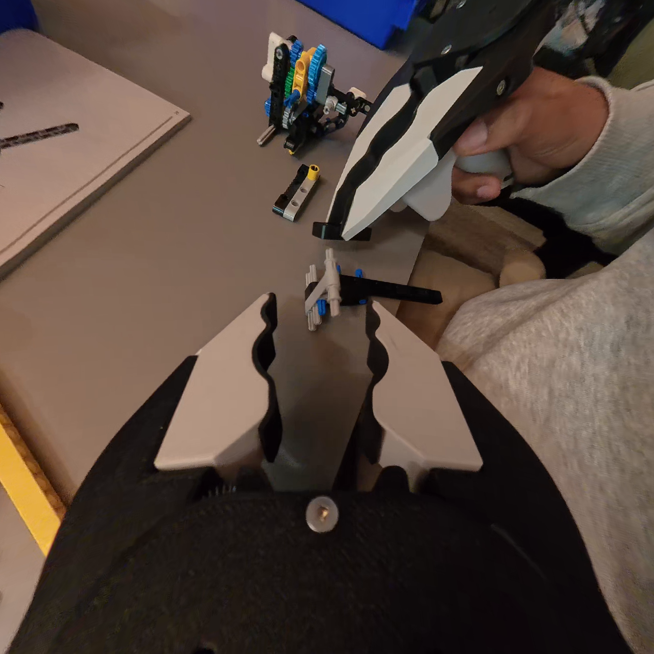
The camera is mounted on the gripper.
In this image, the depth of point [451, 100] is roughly 138 mm.
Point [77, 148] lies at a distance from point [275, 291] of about 151 mm.
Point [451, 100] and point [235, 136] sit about 159 mm from each other.
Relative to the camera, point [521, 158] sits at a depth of 191 mm.
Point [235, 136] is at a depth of 215 mm.
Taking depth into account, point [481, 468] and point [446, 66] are 207 mm apart.
